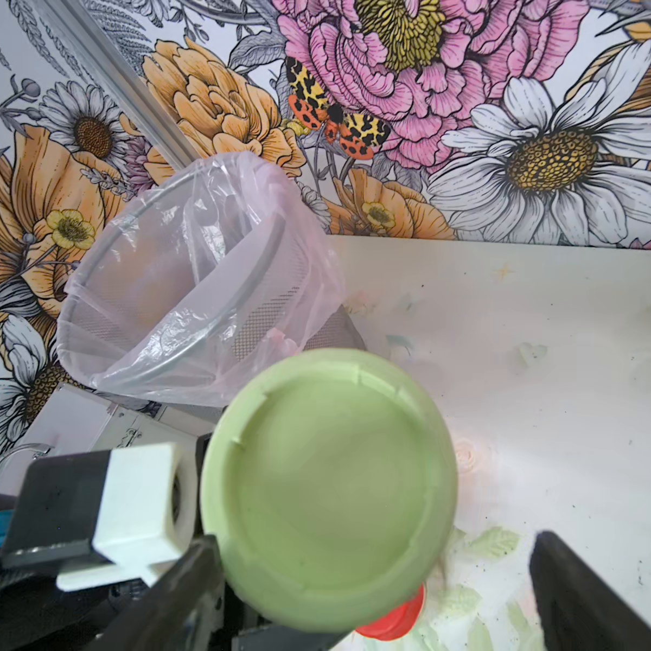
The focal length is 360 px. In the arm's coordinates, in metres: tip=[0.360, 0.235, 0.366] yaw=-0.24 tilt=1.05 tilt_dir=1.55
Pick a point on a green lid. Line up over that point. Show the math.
Green lid: pixel (329, 473)
Spot straight below the gripper: (396, 552)
Offset right in the image ≈ -0.021 m
Offset up in the image ≈ 0.020 m
Image right, in the arm's axes = (cos(yaw), sin(yaw)) = (cos(-0.24), sin(-0.24)) = (0.971, -0.238)
Image up, in the arm's axes = (-sin(yaw), cos(yaw)) = (0.238, 0.971)
Move = offset right * image right + offset up * image up = -0.021 * (0.971, -0.238) + 0.020 * (0.238, 0.971) = (-0.016, 0.024) m
Target = tip + move = (0.360, 0.235) + (-0.016, 0.024) = (0.344, 0.259) m
Distance to move = sqrt((-0.016)^2 + 0.024^2) = 0.029 m
Lined up already (within 0.02 m)? 0.029 >= 0.02, so no
